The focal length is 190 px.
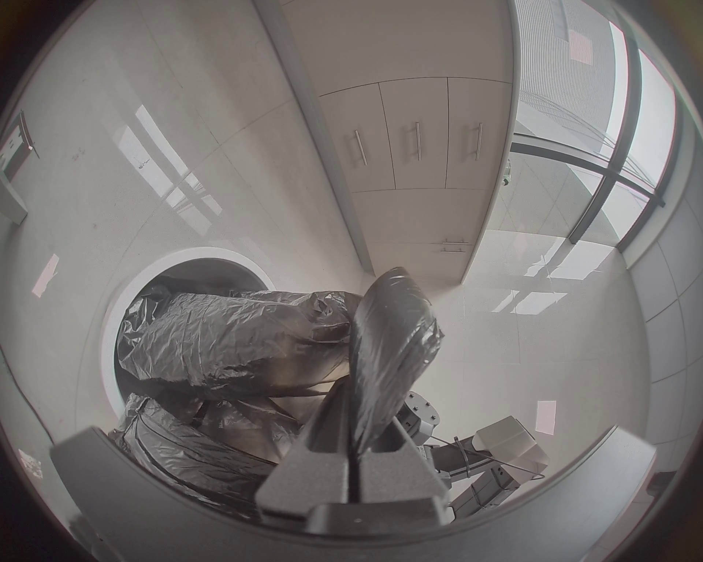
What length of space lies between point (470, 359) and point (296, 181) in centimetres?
134.2

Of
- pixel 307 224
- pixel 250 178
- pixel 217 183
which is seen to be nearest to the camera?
pixel 217 183

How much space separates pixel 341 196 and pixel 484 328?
1.22 m

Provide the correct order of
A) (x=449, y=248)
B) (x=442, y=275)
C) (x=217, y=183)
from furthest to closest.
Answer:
(x=442, y=275), (x=449, y=248), (x=217, y=183)

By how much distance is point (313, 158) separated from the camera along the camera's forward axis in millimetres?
737

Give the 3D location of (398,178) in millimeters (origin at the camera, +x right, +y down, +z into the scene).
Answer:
(205, -449, 746)

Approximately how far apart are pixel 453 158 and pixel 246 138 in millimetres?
719

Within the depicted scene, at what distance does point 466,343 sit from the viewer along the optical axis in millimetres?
1075

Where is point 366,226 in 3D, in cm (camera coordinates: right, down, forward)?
(9.1, -31.5, 106.2)

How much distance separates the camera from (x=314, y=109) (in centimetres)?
57.9

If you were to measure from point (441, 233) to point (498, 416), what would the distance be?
1132 millimetres

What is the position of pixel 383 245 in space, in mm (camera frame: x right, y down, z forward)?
(208, -226, 1172)

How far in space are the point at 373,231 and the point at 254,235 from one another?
0.73 metres

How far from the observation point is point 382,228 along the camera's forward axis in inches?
41.12

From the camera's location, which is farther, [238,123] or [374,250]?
[374,250]

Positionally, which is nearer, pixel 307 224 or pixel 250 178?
pixel 250 178

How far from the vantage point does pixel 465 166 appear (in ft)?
2.00

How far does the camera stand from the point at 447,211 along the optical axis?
0.83 meters

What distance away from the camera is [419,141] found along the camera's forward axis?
585 millimetres

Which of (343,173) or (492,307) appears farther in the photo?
(492,307)

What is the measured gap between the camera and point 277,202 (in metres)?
0.57

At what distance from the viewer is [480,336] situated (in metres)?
1.07

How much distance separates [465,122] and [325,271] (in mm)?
859
